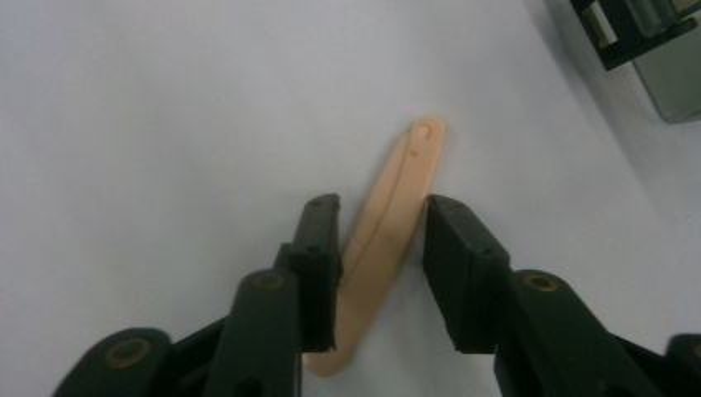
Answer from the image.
The distance from the camera to the flat peach-coloured strip seen at (397, 205) comes out to 10.7 centimetres.
Pixel (161, 83) sits 11.0 centimetres from the camera.
Taking depth into account, the flat peach-coloured strip seen at (397, 205) and pixel (648, 242) are 8.2 centimetres apart.
A straight line from pixel (518, 113) to pixel (569, 128) would be 1.7 centimetres long.
The distance from the camera to pixel (518, 113) is 11.2 centimetres.
From where the picture was taken, pixel (539, 250) is about 11.3 centimetres away.
